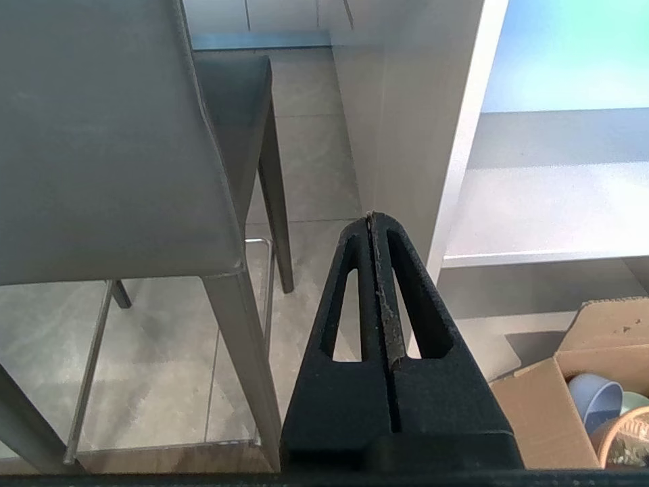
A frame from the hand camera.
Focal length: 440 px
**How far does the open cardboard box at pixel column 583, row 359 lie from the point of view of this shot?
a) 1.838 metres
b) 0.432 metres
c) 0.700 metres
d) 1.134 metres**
c) 0.700 metres

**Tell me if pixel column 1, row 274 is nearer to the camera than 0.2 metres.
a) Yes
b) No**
b) No

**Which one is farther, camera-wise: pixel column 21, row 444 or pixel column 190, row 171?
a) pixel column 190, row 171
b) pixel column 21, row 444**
b) pixel column 21, row 444

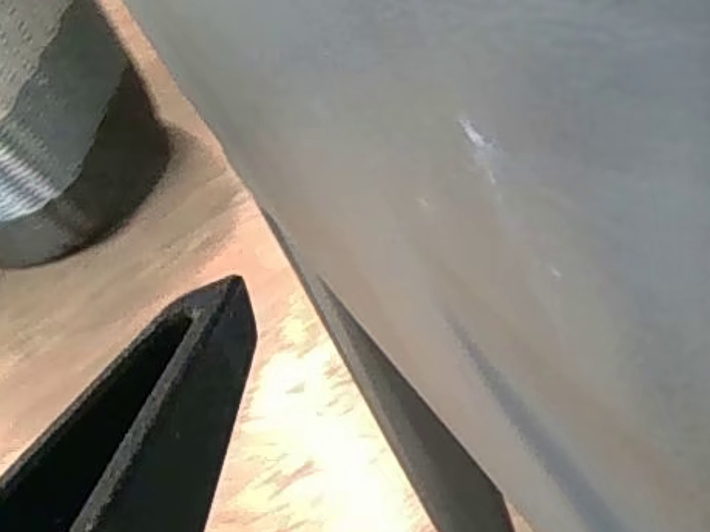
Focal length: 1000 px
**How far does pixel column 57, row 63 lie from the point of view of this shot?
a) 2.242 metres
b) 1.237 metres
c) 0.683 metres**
b) 1.237 metres

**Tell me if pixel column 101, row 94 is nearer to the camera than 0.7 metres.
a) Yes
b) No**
b) No

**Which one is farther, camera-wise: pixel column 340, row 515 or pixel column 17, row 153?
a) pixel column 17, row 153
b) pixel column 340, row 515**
a) pixel column 17, row 153

